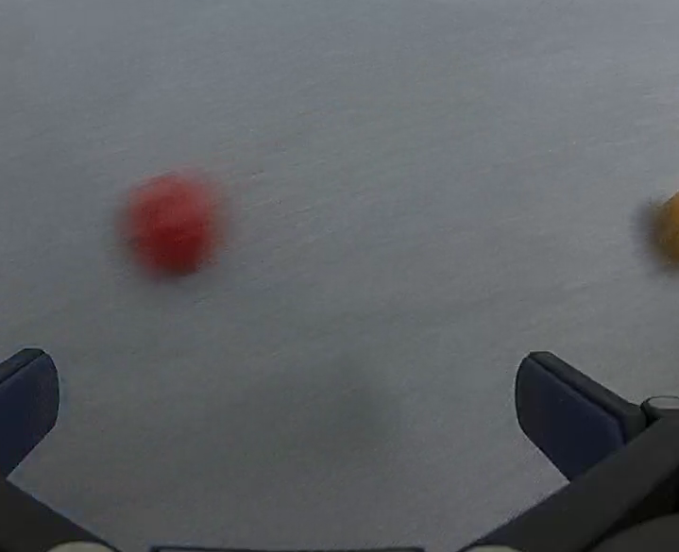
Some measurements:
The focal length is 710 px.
Subtracting the depth of the point at [308, 423] from that of the point at [55, 104] gives 4 cm.
Subtracting the depth of the point at [665, 440] from that of the point at [547, 210] gives 16 cm.
The point at [58, 232] sits 24 cm from the camera.
